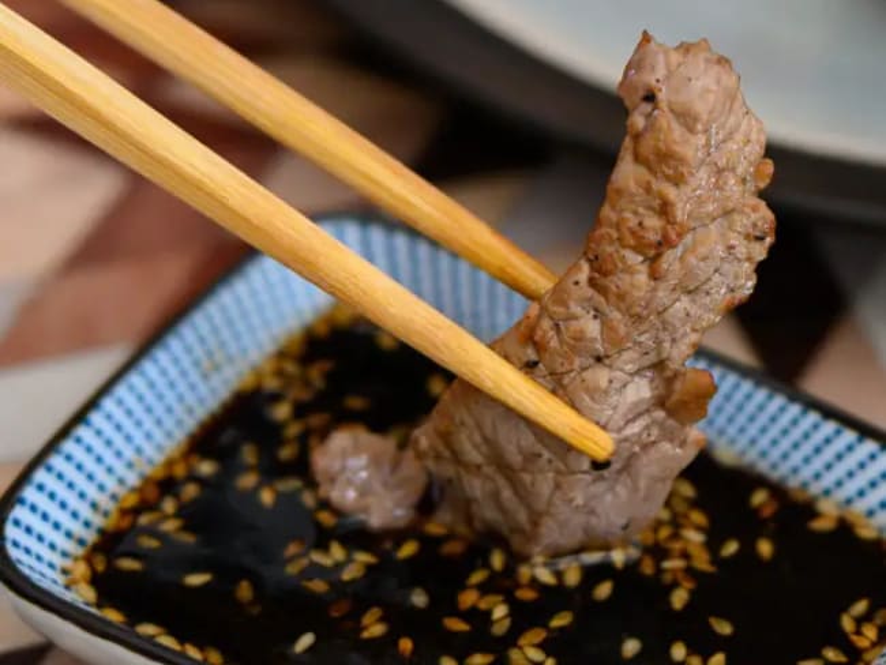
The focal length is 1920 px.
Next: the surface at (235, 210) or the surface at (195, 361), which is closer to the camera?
The surface at (235, 210)
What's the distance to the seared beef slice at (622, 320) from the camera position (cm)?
22.5 centimeters
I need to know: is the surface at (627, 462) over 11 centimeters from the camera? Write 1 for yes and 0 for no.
1
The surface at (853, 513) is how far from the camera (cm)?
25.7 centimeters
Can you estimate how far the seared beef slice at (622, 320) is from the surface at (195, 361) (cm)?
7.5 centimeters
